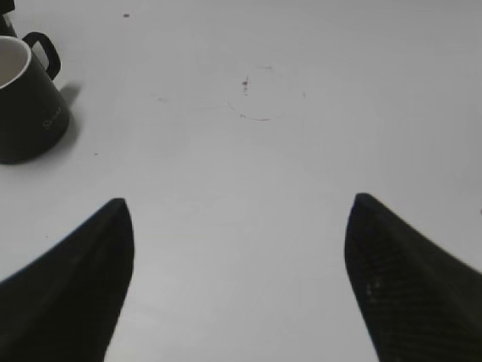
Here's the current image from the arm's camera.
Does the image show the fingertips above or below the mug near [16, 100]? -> below
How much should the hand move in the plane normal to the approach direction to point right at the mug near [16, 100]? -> 18.4cm left, then 3.9cm down
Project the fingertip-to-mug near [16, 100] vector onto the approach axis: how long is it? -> 23.9cm
